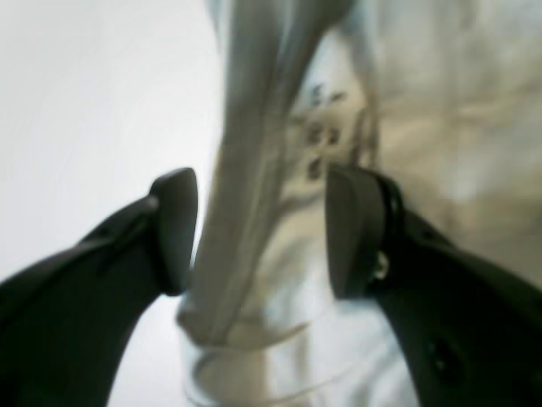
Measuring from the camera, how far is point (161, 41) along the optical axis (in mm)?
145

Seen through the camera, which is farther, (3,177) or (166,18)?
(3,177)

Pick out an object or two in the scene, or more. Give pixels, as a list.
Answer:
- t-shirt (462, 141)

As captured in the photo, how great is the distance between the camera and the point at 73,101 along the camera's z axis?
182 millimetres

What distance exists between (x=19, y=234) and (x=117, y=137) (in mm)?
151

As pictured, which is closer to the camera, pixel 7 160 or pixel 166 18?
pixel 166 18

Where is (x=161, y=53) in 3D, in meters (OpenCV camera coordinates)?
(-0.052, -0.071, 0.146)

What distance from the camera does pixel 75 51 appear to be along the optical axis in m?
0.171

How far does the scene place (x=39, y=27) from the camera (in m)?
0.179

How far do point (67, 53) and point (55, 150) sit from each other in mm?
63

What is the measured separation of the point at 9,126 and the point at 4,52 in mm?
50

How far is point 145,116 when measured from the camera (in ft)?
0.526

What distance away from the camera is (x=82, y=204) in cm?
19.9

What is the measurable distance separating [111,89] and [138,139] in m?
0.031

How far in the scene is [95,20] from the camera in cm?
15.9

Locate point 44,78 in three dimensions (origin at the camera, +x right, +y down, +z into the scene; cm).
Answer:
(-14.2, -7.8, 18.8)

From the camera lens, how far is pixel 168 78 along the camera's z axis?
0.486ft

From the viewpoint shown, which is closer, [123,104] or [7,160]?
[123,104]
